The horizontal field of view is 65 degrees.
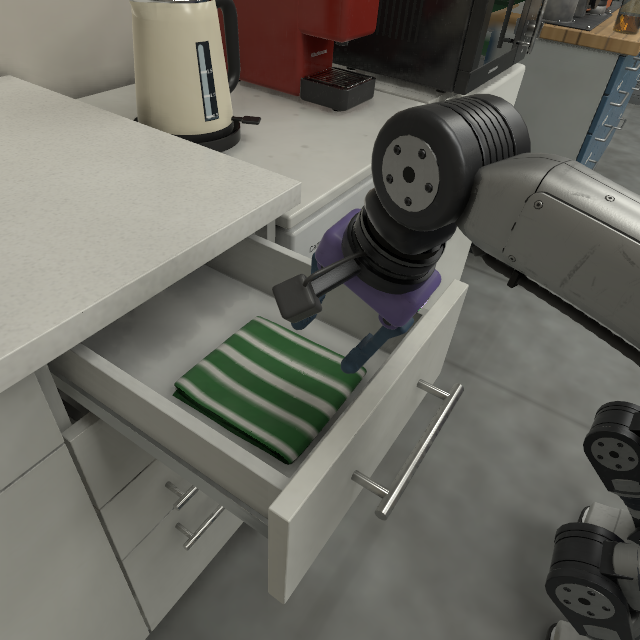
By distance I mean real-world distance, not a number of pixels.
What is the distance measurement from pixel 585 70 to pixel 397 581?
5.470 feet

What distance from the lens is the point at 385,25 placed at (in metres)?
1.125

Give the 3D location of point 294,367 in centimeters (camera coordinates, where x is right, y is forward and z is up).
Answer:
(-2.9, 57.7, -5.5)

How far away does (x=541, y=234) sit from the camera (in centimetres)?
24.1

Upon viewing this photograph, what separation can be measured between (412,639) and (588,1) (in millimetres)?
2025

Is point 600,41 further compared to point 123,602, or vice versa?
point 600,41

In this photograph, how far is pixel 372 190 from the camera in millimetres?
319

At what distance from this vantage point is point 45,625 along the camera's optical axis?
632 millimetres

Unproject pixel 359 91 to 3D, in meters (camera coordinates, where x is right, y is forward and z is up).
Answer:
(0.080, 1.016, 0.462)

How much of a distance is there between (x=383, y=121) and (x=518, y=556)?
1.054 m

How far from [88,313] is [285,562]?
10.26 inches

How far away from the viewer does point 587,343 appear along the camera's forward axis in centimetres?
183.4

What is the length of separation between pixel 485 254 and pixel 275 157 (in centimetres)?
61.8

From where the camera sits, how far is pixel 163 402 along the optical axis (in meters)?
0.438

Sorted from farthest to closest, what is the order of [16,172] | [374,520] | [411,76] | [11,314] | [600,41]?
[600,41], [374,520], [411,76], [16,172], [11,314]

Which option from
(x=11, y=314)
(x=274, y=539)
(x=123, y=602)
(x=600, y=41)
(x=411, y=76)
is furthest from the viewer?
(x=600, y=41)

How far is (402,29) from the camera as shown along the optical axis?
1109 mm

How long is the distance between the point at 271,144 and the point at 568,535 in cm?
87.2

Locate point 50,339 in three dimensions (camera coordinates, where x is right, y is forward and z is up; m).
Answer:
(-0.220, 0.409, -0.016)

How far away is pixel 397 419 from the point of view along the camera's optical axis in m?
0.518

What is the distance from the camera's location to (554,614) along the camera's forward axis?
1125 mm

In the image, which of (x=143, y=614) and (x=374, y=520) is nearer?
(x=143, y=614)

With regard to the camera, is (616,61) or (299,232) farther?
(616,61)
